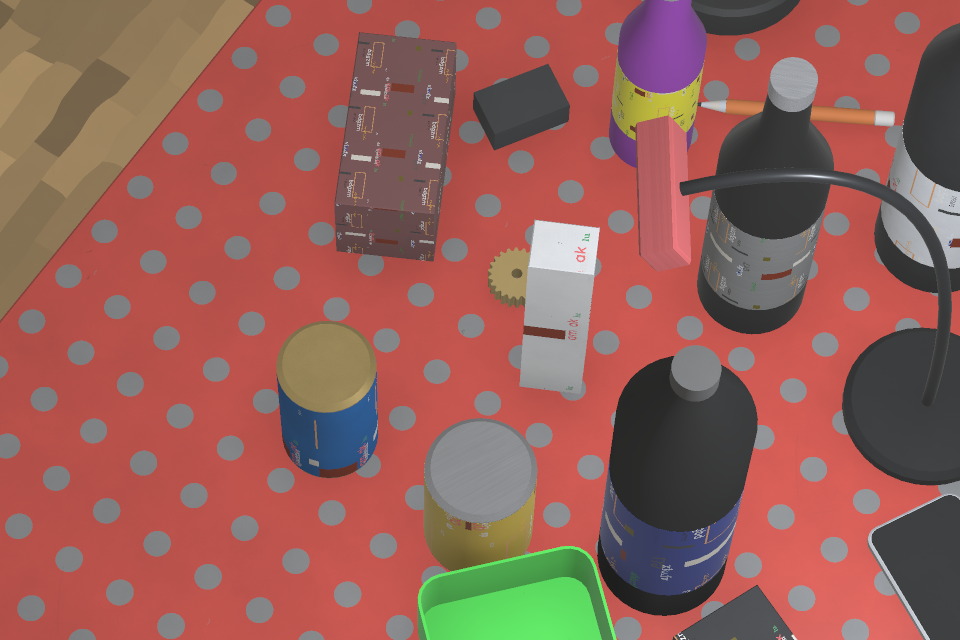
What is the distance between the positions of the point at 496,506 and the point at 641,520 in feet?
0.346

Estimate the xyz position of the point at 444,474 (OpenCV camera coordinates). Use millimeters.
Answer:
(-23, 101, 2211)

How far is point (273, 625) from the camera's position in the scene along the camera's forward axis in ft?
7.484

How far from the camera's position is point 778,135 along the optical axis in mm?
2160

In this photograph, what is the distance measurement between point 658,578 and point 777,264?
22.9 cm

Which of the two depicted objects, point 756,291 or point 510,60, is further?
point 510,60

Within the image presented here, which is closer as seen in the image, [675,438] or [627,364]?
[675,438]

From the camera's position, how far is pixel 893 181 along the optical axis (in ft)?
7.608

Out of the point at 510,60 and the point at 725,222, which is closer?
the point at 725,222

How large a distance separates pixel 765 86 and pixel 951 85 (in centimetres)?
30.4

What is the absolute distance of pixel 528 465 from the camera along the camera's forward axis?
221.4 cm

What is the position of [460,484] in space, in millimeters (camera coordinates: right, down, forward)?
(-13, 107, 2208)

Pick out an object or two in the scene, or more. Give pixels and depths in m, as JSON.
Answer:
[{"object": "bottle", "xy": [766, 218], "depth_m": 2.216}, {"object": "box", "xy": [395, 147], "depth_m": 2.350}]

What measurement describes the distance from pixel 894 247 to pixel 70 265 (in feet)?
1.899

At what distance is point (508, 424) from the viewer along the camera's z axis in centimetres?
234.6

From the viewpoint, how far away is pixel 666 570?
7.254 ft

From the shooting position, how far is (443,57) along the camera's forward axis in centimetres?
238.1

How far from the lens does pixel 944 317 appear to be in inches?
86.86
